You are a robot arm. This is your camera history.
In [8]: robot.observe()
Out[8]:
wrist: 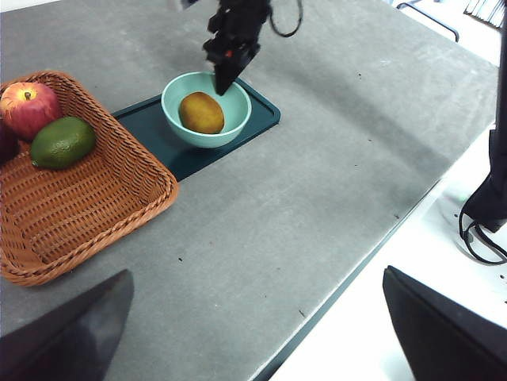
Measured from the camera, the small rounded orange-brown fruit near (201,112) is 20.7 inches away.
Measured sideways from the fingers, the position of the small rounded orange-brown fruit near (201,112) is 3.4 inches to the left.
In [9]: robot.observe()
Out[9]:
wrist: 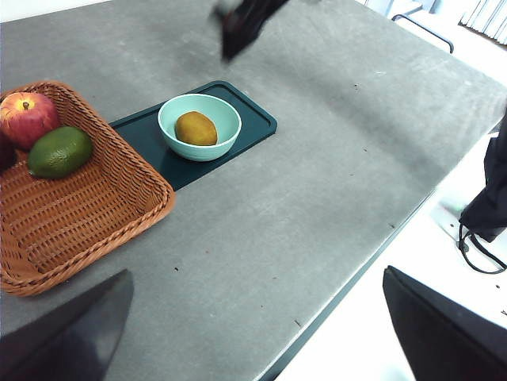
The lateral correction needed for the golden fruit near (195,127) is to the left.
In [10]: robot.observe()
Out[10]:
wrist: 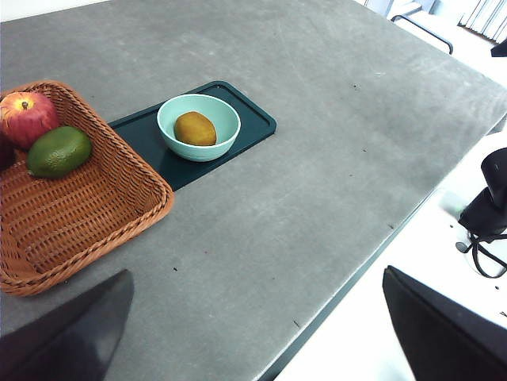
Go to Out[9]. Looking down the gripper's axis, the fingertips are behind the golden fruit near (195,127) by 16.7 inches.
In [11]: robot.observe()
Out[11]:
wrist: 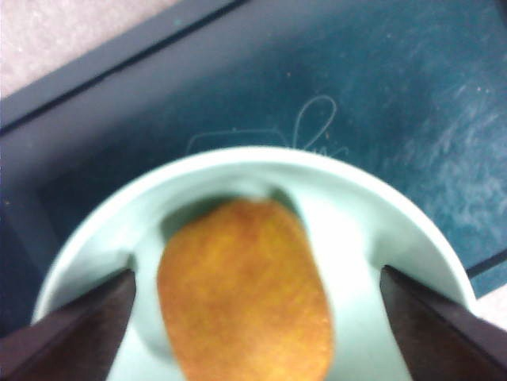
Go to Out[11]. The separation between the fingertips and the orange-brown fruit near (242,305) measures 0.8 inches.
